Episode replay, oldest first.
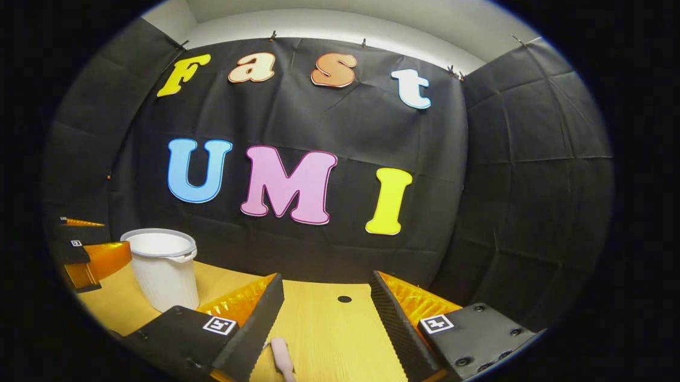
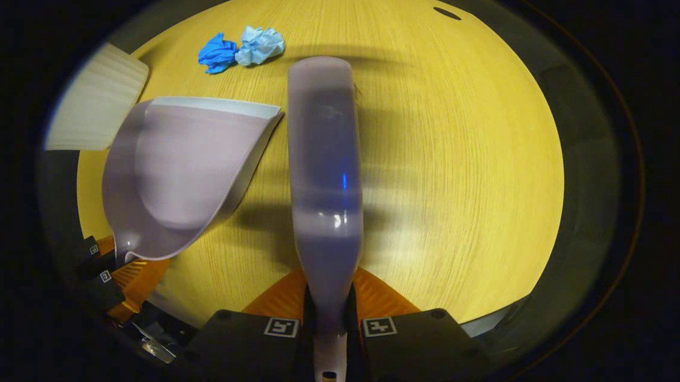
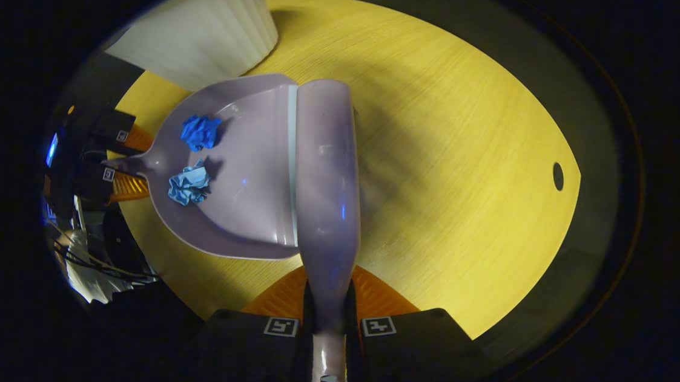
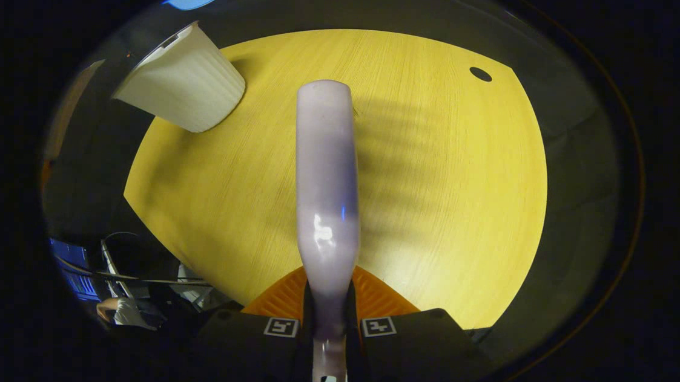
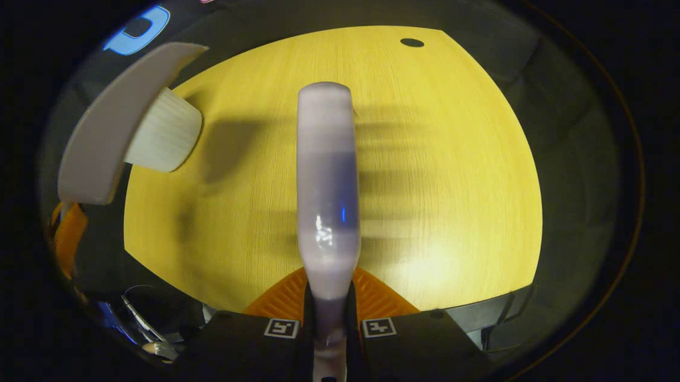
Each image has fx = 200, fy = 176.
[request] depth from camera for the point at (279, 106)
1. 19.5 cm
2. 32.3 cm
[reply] 2
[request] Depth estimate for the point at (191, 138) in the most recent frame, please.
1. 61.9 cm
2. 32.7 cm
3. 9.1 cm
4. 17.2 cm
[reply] 2
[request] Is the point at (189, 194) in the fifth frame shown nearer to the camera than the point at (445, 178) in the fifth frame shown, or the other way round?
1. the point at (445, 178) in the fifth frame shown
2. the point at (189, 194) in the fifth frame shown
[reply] 1
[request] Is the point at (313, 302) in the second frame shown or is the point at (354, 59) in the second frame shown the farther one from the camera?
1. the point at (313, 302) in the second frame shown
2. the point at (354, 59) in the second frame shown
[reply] 2
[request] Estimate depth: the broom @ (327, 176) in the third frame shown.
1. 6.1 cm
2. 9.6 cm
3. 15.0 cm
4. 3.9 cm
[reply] 2
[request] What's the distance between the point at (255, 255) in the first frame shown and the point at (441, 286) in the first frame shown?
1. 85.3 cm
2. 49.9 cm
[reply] 1
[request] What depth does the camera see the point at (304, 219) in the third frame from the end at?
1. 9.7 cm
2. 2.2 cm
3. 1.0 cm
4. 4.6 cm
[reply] 1
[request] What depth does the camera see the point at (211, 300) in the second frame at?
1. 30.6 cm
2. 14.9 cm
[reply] 2
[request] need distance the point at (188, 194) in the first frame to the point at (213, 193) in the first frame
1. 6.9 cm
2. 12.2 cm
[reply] 2
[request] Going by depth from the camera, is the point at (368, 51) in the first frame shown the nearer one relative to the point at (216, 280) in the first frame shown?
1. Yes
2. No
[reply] 2
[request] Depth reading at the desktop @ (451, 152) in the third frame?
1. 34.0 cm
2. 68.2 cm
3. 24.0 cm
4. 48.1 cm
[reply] 3
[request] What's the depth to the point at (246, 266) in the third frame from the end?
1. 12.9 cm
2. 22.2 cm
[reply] 2
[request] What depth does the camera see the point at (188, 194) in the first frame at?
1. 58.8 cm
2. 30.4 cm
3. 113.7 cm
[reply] 1
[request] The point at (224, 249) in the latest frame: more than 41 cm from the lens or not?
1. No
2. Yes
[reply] 1
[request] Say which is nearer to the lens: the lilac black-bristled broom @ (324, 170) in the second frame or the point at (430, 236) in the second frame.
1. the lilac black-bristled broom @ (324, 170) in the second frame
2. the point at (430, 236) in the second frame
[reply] 1
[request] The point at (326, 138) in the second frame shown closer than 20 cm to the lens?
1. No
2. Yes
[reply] 2
